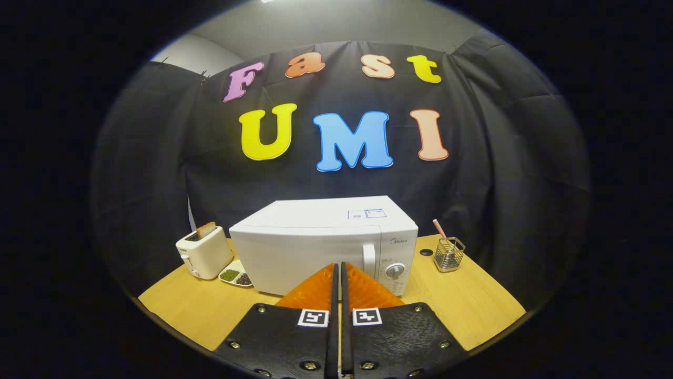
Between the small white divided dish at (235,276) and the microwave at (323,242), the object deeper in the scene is the small white divided dish.
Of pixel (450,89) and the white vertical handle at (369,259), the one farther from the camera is pixel (450,89).
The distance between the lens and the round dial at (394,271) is 30.6 centimetres.
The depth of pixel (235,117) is 68.9 centimetres.
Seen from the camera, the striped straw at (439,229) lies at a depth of 46.1 centimetres.
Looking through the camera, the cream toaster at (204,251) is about 38.3 centimetres away.
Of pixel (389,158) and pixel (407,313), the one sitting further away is pixel (389,158).
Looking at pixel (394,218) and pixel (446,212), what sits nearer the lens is pixel (394,218).
